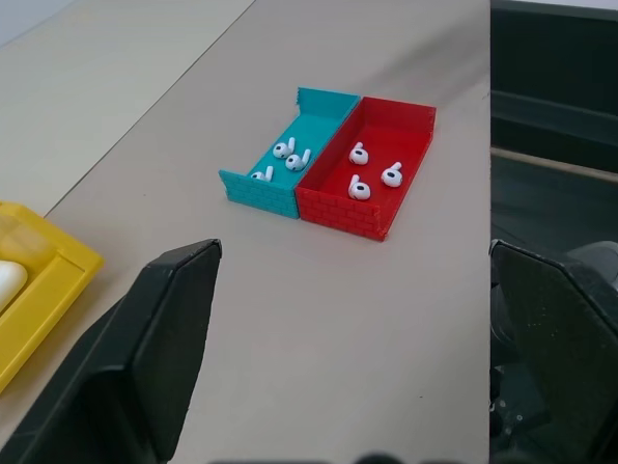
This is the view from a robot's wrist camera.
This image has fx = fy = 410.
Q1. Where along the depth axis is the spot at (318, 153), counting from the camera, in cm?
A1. 34.3 centimeters

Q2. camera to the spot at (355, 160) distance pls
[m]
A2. 0.363 meters

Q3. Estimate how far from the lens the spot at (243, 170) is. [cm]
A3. 37.5 centimeters

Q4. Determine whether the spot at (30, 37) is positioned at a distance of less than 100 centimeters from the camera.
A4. Yes

